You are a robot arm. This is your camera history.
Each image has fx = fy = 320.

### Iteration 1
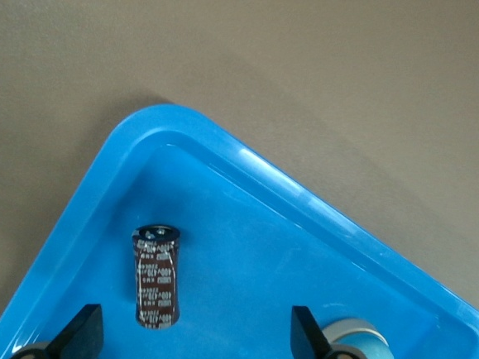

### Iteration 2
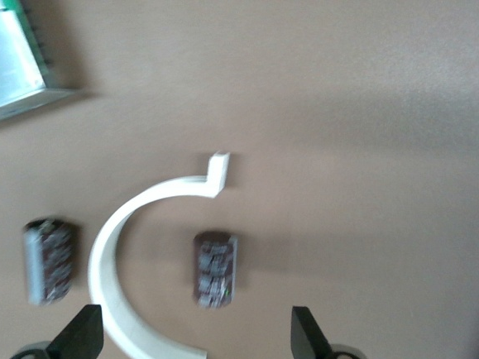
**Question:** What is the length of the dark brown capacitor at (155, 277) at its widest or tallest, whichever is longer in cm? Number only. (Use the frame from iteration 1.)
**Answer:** 6.5

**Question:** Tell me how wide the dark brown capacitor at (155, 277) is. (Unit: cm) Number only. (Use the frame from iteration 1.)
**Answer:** 2.4

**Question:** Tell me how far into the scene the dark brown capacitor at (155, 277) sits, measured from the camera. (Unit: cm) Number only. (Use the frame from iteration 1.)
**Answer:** 19.4

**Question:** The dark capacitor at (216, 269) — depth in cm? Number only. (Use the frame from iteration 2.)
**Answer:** 22.3

